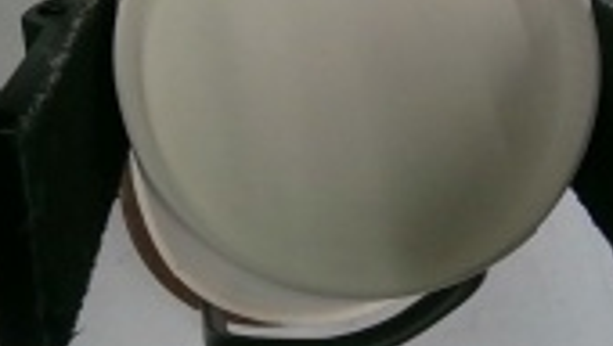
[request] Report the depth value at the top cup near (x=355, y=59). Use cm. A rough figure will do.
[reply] About 10cm from the camera.
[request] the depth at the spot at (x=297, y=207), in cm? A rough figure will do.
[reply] 10cm from the camera.
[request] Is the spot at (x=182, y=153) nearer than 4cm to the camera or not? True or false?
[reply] False
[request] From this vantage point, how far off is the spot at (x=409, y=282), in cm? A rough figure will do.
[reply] It's 9cm away.
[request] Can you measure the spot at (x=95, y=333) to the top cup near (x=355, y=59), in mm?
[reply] It's about 224mm.
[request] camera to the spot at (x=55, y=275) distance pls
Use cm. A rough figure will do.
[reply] Roughly 9cm from the viewpoint.
